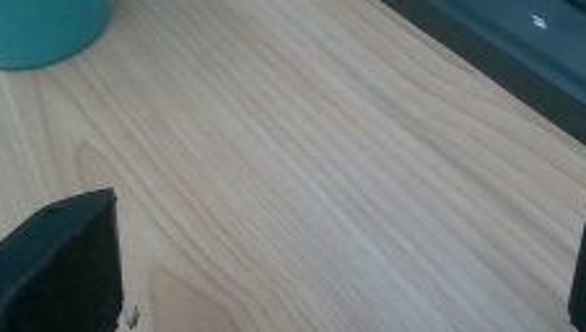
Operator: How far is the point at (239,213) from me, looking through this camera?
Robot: It's roughly 0.167 metres from the lens.
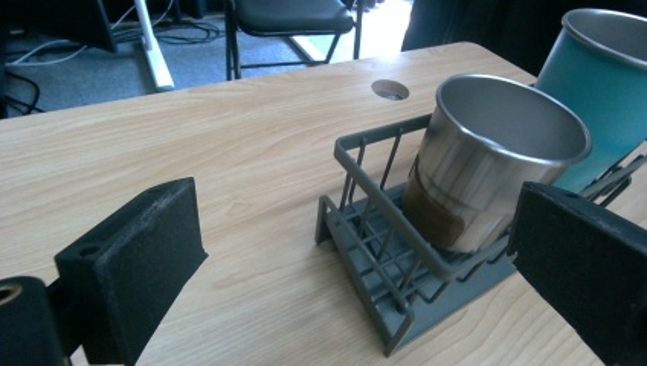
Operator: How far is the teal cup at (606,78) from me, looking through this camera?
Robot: It's roughly 0.177 metres from the lens.
